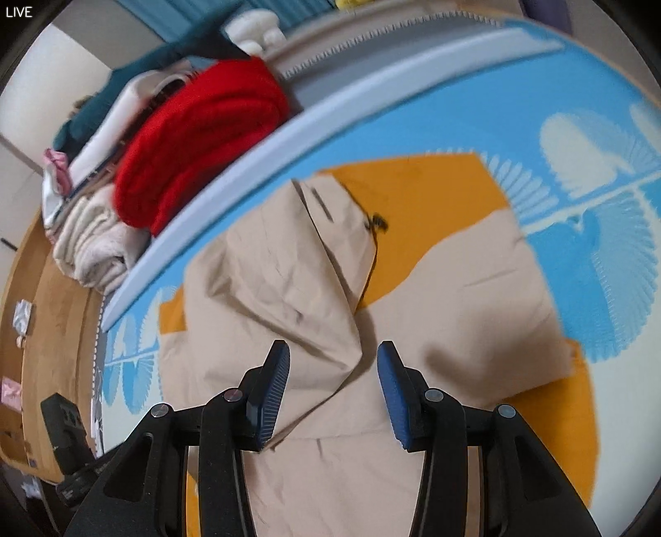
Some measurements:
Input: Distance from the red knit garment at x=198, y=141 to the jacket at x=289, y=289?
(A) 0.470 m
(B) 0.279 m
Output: A
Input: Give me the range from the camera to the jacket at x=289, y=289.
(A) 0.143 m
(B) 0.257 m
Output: B
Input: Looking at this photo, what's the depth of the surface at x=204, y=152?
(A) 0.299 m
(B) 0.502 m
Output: B
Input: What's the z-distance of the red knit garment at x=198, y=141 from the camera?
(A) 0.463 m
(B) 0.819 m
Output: A
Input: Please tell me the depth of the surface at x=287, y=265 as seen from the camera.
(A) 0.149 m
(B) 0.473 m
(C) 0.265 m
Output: C
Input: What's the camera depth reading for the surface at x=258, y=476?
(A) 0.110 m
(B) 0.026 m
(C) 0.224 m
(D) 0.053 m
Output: C
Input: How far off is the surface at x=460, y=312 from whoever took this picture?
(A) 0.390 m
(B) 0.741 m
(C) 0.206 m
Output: C
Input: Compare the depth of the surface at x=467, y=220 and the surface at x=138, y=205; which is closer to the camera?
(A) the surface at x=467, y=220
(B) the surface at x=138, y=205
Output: A
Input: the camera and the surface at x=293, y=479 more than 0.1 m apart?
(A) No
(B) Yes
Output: B
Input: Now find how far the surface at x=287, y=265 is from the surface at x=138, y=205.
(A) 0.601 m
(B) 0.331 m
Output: A
